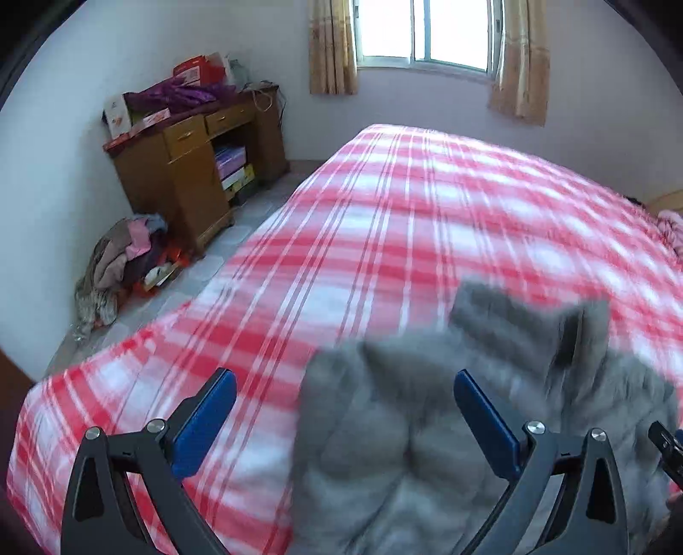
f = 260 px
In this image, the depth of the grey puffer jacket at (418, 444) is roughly 15 centimeters.
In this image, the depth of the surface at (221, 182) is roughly 133 centimeters.
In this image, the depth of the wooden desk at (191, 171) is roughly 109 centimeters.
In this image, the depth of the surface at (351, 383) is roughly 19 centimeters.
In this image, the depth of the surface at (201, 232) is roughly 129 centimeters.
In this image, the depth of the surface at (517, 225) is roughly 39 centimeters.
